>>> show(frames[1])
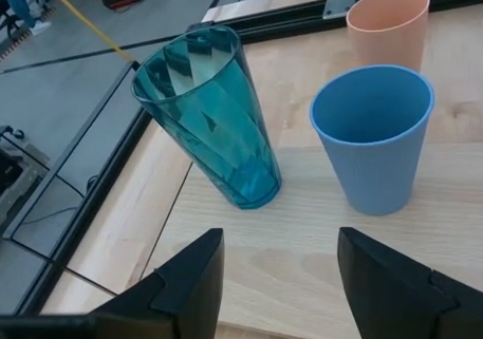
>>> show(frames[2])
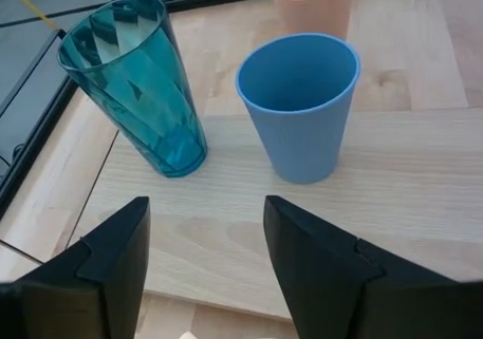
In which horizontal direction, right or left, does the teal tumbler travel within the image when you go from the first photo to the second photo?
Left

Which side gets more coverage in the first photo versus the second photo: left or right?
Left

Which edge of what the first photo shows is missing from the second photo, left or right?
Left

